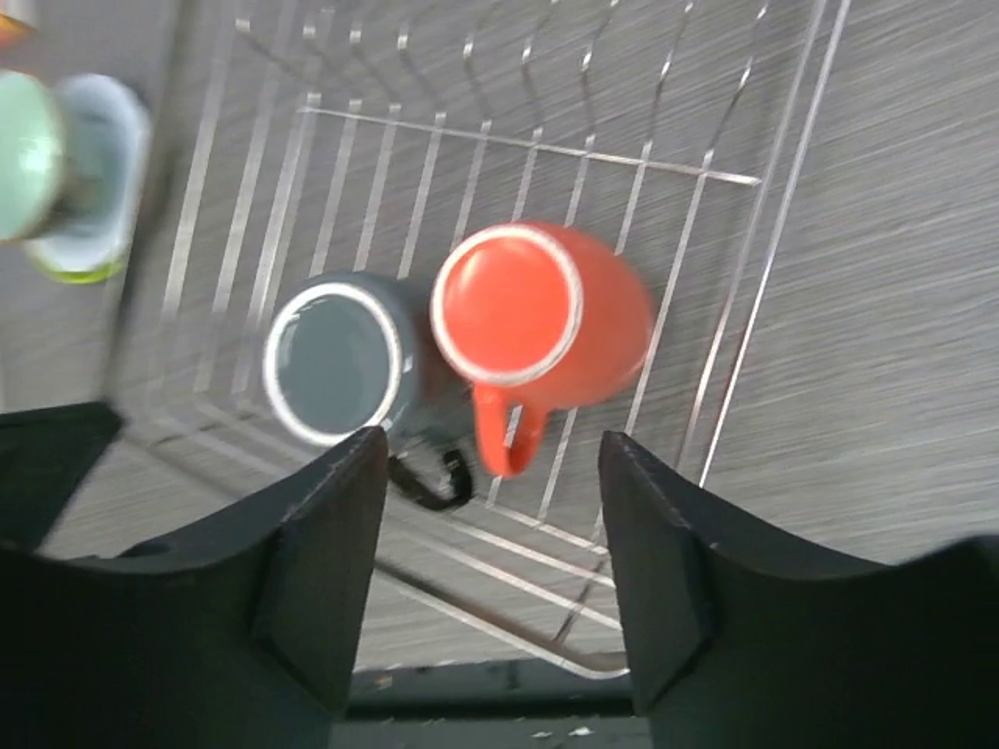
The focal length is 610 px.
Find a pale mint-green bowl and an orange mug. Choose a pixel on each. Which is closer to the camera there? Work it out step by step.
Pale mint-green bowl: at (33, 128), depth ≈ 41.6 cm
Orange mug: at (539, 312), depth ≈ 21.4 cm
Compare the depths: 21.4 < 41.6
Answer: orange mug
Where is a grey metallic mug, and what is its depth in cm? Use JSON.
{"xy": [351, 359], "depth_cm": 26.3}
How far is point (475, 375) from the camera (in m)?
0.221
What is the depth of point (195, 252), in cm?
44.6
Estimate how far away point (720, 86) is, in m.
0.314
